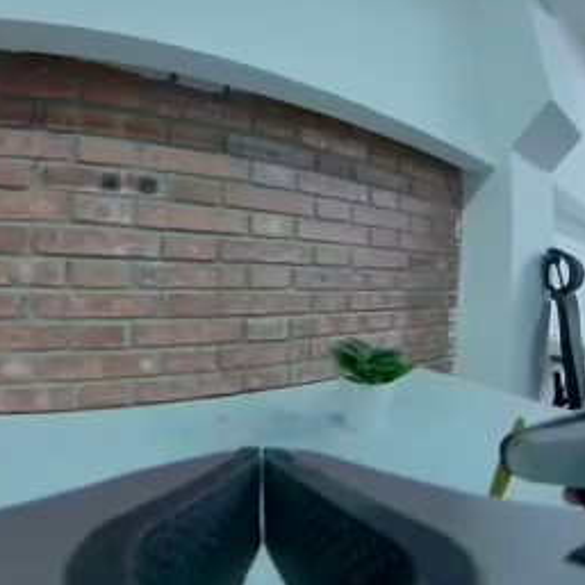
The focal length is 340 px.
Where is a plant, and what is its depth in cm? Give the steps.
Pixel: (360, 360)
Edges: (334, 355), (407, 373)
Span in the image = sqrt((407 - 334)^2 + (373 - 355)^2) = 75 px
True span ≈ 13.5 cm
Depth = focal length * true span / span in the image = 340 * 13.5 / 75 = 61.2 cm
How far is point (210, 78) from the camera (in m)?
0.61
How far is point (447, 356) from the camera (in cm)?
111.6
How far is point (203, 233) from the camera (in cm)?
69.2
